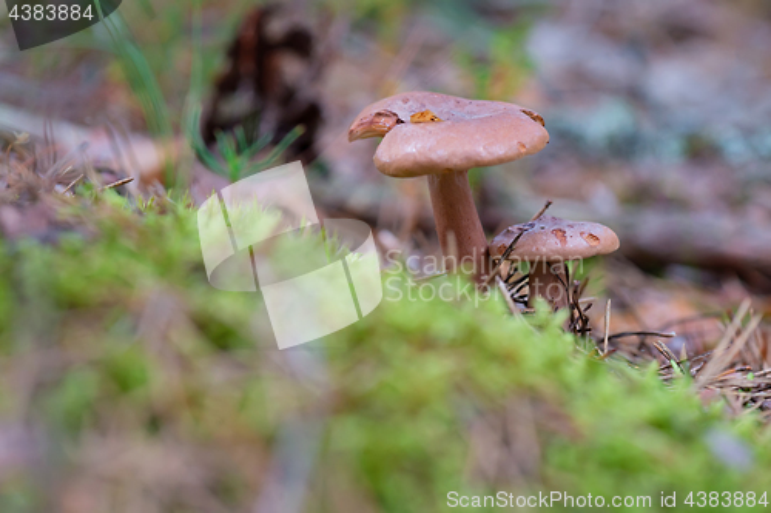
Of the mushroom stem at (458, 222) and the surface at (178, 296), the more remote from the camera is the mushroom stem at (458, 222).
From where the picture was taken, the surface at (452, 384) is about 6.3 in away.
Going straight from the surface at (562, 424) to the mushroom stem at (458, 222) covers 4.5 in.
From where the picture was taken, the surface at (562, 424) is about 6.2 in away.
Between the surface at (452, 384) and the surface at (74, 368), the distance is 3.0 in.
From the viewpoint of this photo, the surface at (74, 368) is 5.9 in away.
